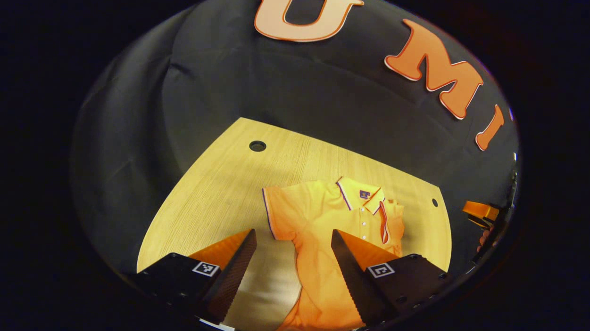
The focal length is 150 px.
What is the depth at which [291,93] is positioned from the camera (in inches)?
18.01

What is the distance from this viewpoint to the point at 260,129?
0.569 metres

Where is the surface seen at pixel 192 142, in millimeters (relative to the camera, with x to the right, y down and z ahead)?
(-500, -131, 608)

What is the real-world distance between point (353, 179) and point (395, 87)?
37.8 centimetres

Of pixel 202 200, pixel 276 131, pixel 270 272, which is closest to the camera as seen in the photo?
pixel 270 272

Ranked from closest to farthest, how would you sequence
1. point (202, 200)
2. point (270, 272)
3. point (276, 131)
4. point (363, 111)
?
point (270, 272) < point (202, 200) < point (363, 111) < point (276, 131)

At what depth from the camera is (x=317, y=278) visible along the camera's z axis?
23.7 centimetres

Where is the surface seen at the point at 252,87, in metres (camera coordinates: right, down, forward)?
(-0.153, -0.321, 0.464)

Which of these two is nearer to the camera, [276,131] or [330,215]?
[330,215]

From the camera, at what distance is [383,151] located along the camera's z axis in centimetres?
52.8

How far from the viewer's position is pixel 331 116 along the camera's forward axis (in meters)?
0.490

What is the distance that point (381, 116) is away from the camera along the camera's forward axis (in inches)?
16.54

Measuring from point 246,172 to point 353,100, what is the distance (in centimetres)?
41.4

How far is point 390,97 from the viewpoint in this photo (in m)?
0.351

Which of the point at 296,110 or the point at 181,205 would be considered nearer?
the point at 181,205

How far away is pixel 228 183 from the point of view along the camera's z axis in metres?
0.375

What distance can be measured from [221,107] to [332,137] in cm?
46.8

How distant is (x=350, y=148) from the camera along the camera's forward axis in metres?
0.580

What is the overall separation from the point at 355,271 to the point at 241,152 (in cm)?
46.6

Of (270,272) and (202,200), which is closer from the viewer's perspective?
(270,272)

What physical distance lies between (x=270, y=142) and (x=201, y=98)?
0.365 metres

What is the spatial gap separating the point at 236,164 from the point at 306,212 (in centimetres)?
25.5

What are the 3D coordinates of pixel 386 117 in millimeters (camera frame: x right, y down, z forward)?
(305, -183, 417)
